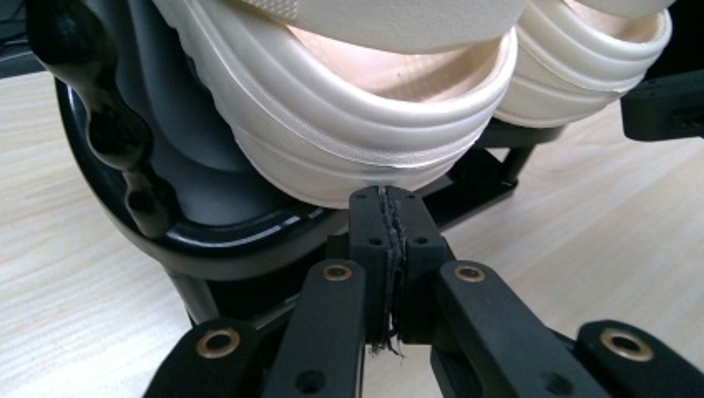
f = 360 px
| distance from camera to the spot at pixel (254, 208) | 141 mm |
| distance from camera to the spot at pixel (641, 327) | 241 mm |
| the spot at pixel (239, 252) camera depth | 134 mm |
